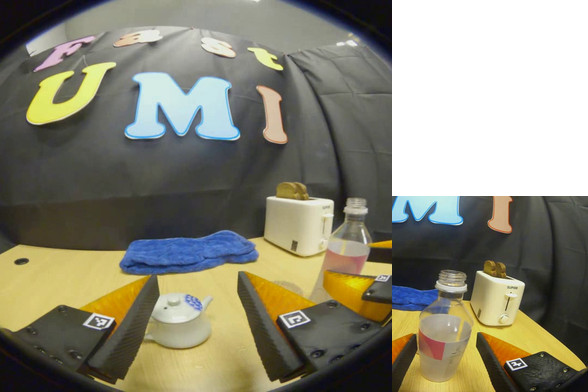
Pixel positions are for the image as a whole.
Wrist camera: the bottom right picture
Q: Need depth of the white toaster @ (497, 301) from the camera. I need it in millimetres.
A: It's 334 mm away.
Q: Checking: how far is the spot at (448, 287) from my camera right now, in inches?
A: Estimated at 3.9 in.
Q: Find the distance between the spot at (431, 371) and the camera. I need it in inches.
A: About 4.5 in.
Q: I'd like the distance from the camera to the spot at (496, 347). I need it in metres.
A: 0.116 m from the camera.
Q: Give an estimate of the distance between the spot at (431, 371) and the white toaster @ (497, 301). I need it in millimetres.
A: ~254 mm
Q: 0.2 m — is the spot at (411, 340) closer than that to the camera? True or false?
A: true
